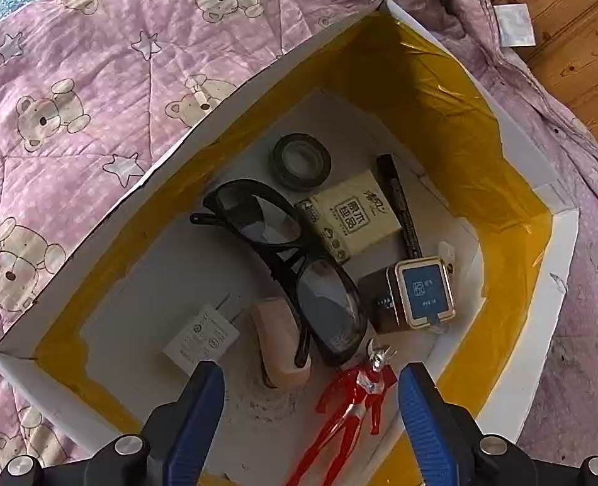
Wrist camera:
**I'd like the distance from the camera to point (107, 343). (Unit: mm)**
206

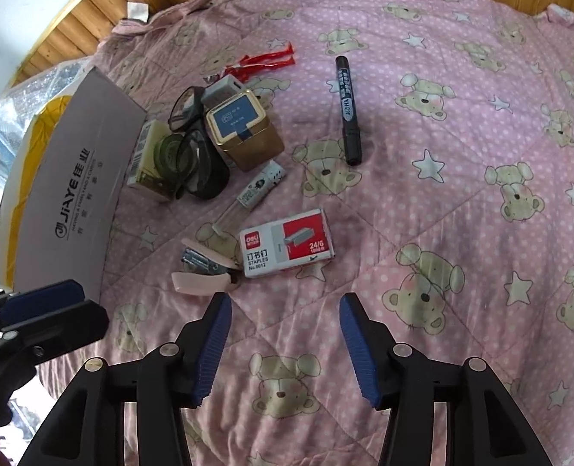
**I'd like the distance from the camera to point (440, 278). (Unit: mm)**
169

